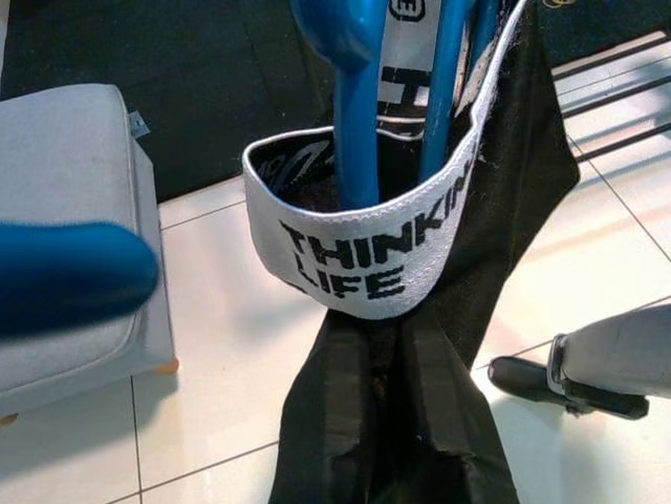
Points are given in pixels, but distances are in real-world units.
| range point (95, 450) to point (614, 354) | 32.6 inches |
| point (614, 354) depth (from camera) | 17.8 inches |
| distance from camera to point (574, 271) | 31.9 inches |
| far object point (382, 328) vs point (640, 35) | point (640, 35) |
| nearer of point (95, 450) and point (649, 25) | point (95, 450) |
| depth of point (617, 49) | 40.8 inches |
